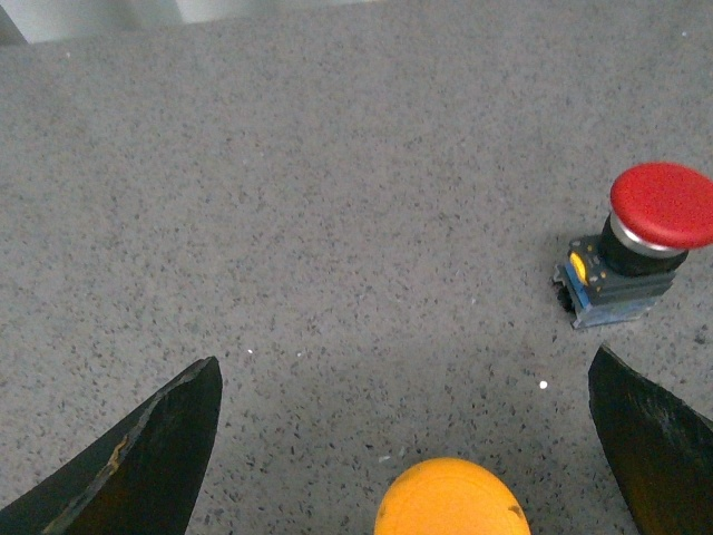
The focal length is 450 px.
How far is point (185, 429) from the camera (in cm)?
8.2
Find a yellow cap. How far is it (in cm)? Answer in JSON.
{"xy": [441, 496], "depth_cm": 10.3}
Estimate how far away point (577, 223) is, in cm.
24.1
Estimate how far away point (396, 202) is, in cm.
25.9
